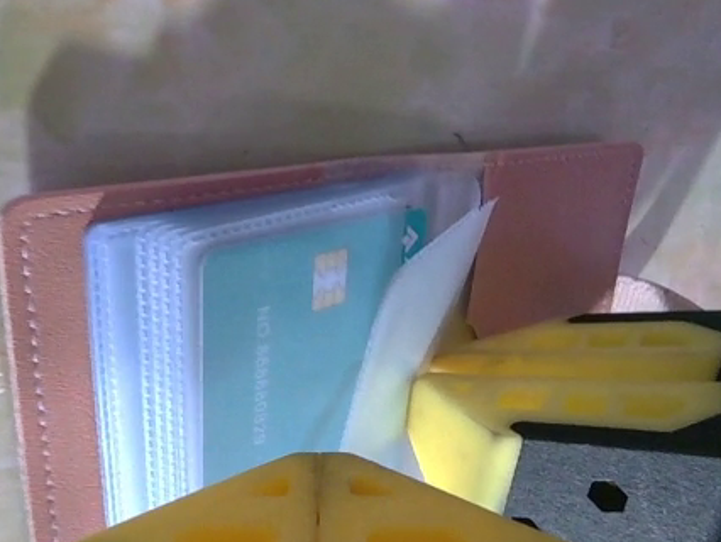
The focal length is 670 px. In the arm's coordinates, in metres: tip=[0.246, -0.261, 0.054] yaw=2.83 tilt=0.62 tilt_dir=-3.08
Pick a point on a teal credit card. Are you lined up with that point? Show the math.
Teal credit card: pixel (290, 298)
Where the gripper would land if lowered vertically: (238, 372)
Error right in the picture ≈ 0.011 m
Error up in the picture ≈ 0.011 m
Picture right, in the arm's axes = (cos(yaw), sin(yaw)) = (cos(2.83), sin(2.83)) = (-0.952, 0.307)
Picture up, in the arm's axes = (-sin(yaw), cos(yaw)) = (-0.307, -0.952)
Move = error right * picture right + error up * picture up = 0.011 * (-0.952, 0.307) + 0.011 * (-0.307, -0.952) = (-0.014, -0.007) m
Goal = tip + move = (0.246, -0.261) + (-0.014, -0.007) = (0.232, -0.268) m
Distance to move = sqrt((-0.014)^2 + (-0.007)^2) = 0.016 m
Lined up (within 0.02 m)? 0.016 < 0.02, so yes
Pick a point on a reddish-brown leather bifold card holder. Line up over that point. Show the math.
Reddish-brown leather bifold card holder: pixel (545, 265)
Where the gripper would land if lowered vertically: (238, 372)
Error right in the picture ≈ 0.097 m
Error up in the picture ≈ -0.002 m
Picture right, in the arm's axes = (cos(yaw), sin(yaw)) = (cos(2.83), sin(2.83)) = (-0.952, 0.307)
Picture up, in the arm's axes = (-sin(yaw), cos(yaw)) = (-0.307, -0.952)
Move = error right * picture right + error up * picture up = 0.097 * (-0.952, 0.307) + (-0.002) * (-0.307, -0.952) = (-0.092, 0.032) m
Goal = tip + move = (0.246, -0.261) + (-0.092, 0.032) = (0.154, -0.229) m
Distance to move = sqrt((-0.092)^2 + 0.032^2) = 0.097 m
Lined up before moving (within 0.02 m)? 0.097 >= 0.02, so no
